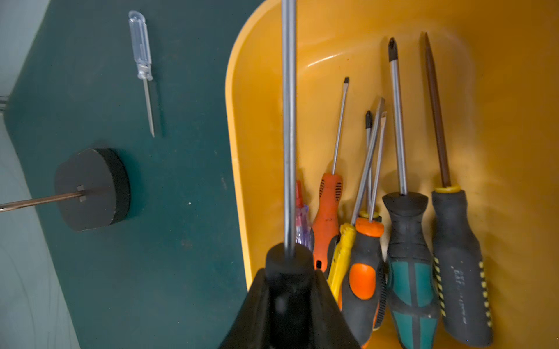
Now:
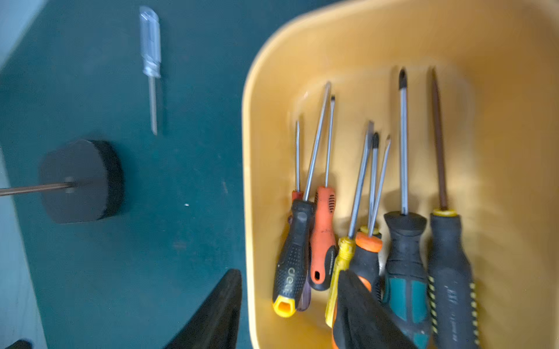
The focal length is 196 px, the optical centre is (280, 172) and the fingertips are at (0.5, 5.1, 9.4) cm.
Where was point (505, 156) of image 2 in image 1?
[511, 120]
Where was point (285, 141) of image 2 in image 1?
[278, 130]
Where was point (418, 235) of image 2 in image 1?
[418, 215]
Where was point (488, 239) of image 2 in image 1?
[497, 214]
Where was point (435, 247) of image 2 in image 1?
[439, 227]
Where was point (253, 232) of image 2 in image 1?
[247, 225]
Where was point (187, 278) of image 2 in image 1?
[196, 277]
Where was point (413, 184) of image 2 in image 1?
[413, 162]
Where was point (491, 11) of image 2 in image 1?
out of view
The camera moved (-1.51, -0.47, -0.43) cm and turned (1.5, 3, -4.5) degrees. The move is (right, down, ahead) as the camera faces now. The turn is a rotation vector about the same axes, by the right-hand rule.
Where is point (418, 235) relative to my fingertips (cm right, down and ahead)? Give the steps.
Match in image 1: (418, 215)
Lens distortion: small
Corrected for the turn = (418, 215) rotated by (-1.5, -3, 4.5) degrees = (400, 229)
Shift in x = 400 - 418 = -18 px
Pixels from centre = 400 - 280 = 120 px
Depth = (focal length * move right - pixels from centre * move ahead) / shift = (196 * (-1.51) - 120 * (-0.43)) / (-18) = (-295.96 - (-51.6)) / (-18) = -244.36 / (-18) = 13.6 cm
Right of the camera ~ 9.6 cm
Down from the camera ~ 4.1 cm
Offset = (right, down, depth) - fingertips = (9.6, 4.1, 13.6) - (0.5, 5.1, 9.4) = (9.1, -1.0, 4.2) cm
If I closed now, would that point be between the fingertips? no
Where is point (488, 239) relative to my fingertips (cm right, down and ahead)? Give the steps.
Match in image 1: (497, 214)
Lens distortion: small
Corrected for the turn = (497, 214) rotated by (-1.5, -3, 4.5) degrees = (473, 233)
Shift in x = 473 - 488 = -15 px
Pixels from centre = 473 - 280 = 193 px
Depth = (focal length * move right - pixels from centre * move ahead) / shift = (196 * (-1.51) - 193 * (-0.43)) / (-15) = (-295.96 - (-82.99)) / (-15) = -212.97 / (-15) = 14.2 cm
Right of the camera ~ 15.1 cm
Down from the camera ~ 4.6 cm
Offset = (right, down, depth) - fingertips = (15.1, 4.6, 14.2) - (0.5, 5.1, 9.4) = (14.6, -0.5, 4.8) cm
If I closed now, would that point be between the fingertips? no
